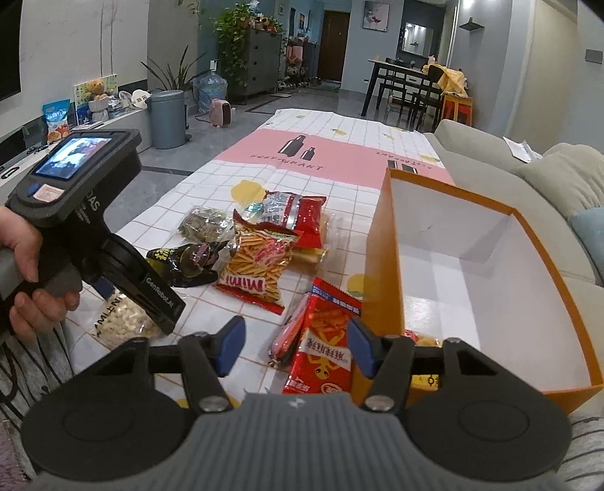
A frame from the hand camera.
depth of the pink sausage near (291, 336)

0.246 m, roughly.

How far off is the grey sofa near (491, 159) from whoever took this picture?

Roughly 0.936 m.

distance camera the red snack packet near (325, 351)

0.243 m, roughly.

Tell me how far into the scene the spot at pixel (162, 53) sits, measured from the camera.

1.682 m.

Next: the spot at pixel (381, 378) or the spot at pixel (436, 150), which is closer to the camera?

the spot at pixel (381, 378)

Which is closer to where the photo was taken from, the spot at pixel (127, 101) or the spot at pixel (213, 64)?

The spot at pixel (127, 101) sits closer.

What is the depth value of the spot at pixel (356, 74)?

Looks like 4.237 m.

